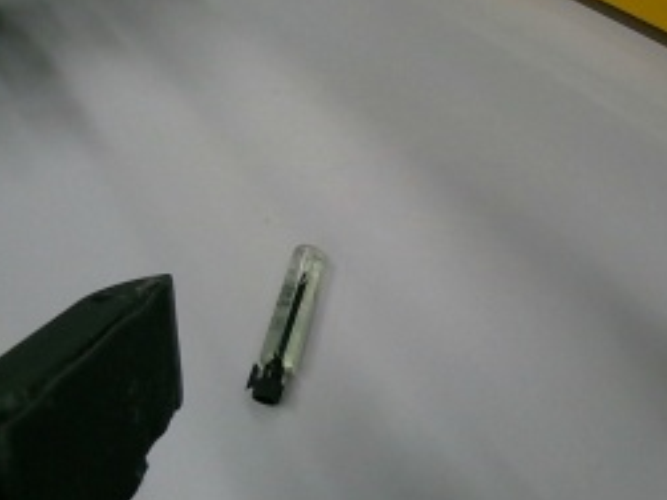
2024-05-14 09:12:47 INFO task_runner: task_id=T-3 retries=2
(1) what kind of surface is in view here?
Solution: It's a plain, pale whitish-grey surface with soft shadows across it.
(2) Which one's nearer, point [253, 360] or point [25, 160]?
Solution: Point [253, 360] is closest.
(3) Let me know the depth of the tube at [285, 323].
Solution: That's 18.0 centimeters.
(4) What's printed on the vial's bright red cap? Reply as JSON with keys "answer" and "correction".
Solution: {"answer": null, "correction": "The cap is black, not red, and no printing can be made out on it."}
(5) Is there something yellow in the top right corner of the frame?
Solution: Yes, a bit of something yellow shows in the top right corner.
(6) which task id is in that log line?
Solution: Task id T-3
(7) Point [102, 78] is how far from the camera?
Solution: I'd say 28.8 centimeters.
